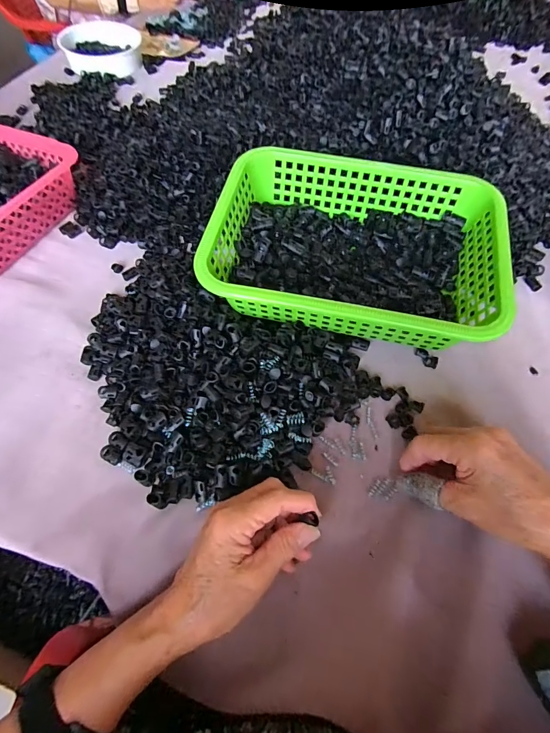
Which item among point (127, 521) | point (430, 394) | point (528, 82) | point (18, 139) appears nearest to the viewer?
point (127, 521)

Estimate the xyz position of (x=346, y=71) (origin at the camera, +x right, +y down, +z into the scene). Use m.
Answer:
(0.105, -0.430, 0.539)

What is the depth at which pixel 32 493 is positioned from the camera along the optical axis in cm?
33.8

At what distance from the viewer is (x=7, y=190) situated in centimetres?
48.9

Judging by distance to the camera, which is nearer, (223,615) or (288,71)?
(223,615)

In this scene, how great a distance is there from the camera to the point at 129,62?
2.687ft

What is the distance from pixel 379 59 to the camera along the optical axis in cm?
52.3

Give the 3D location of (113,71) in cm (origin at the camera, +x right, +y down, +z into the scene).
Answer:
(-34.6, -63.2, 79.5)

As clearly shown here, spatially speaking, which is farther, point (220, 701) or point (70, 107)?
point (70, 107)

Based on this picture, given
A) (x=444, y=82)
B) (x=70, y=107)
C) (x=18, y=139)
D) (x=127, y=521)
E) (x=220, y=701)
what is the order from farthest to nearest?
(x=70, y=107)
(x=18, y=139)
(x=444, y=82)
(x=127, y=521)
(x=220, y=701)

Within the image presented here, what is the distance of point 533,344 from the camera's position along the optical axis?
419mm

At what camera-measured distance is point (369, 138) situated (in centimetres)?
48.7

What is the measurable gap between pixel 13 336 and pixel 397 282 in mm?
435

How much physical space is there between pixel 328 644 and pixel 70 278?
482 millimetres

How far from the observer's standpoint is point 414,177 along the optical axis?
1.403ft

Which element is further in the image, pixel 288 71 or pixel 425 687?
pixel 288 71

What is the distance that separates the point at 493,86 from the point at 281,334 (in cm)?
47.9

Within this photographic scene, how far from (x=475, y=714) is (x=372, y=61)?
2.387 feet

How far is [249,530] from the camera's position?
0.851 feet

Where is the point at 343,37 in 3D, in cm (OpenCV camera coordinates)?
(10.5, -50.7, 57.0)

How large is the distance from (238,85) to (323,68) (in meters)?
0.138

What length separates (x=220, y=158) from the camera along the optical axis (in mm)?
525

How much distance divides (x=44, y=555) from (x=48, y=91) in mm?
854
